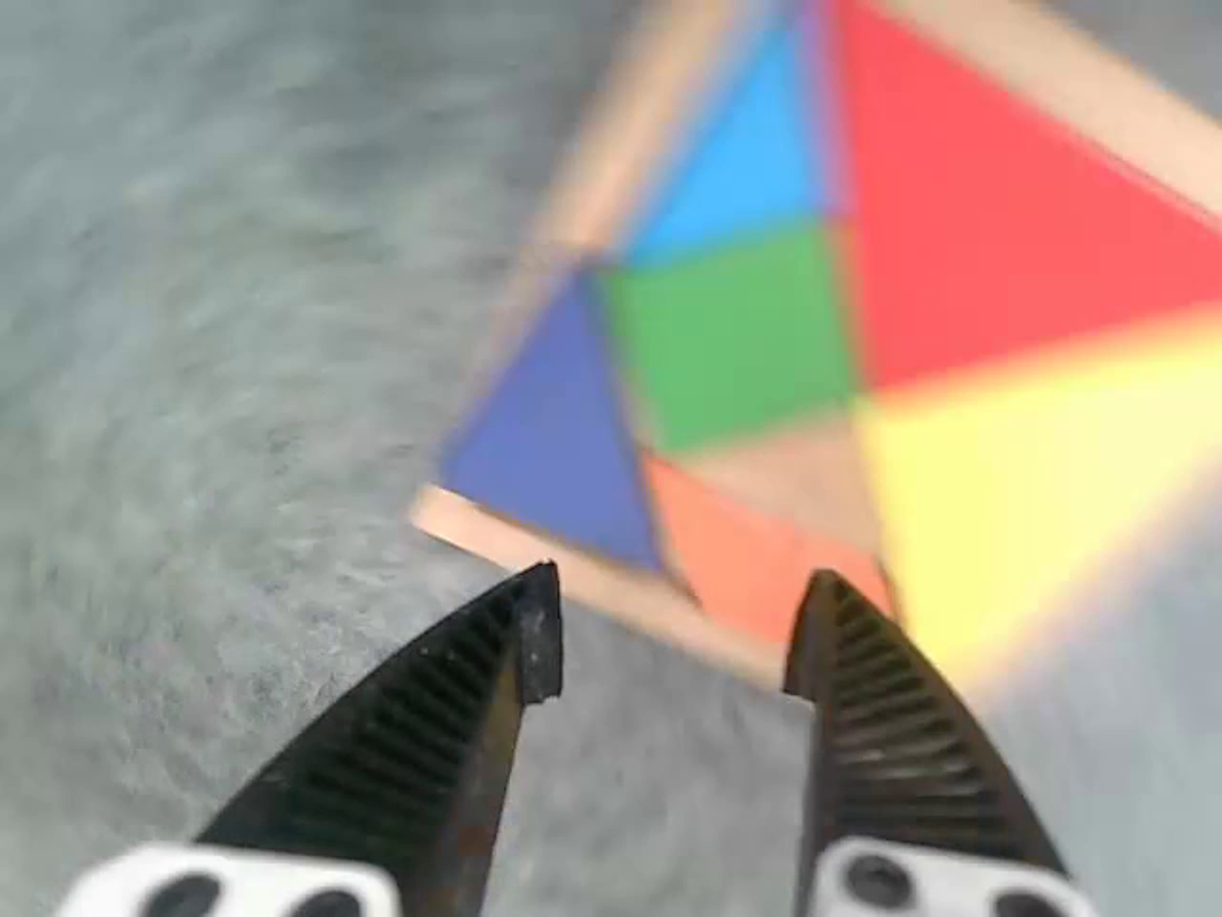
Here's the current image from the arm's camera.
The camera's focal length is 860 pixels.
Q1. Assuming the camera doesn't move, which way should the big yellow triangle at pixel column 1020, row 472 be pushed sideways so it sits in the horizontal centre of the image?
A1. left

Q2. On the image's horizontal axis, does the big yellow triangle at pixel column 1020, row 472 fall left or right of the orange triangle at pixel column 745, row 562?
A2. right

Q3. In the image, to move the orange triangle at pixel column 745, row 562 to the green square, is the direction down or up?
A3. up

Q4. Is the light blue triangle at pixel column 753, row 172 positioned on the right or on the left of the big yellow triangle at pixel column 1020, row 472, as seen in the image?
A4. left

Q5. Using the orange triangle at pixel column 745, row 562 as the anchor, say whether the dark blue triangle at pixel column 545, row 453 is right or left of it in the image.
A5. left

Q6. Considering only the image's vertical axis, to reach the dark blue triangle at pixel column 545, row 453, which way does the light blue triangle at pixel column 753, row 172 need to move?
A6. down

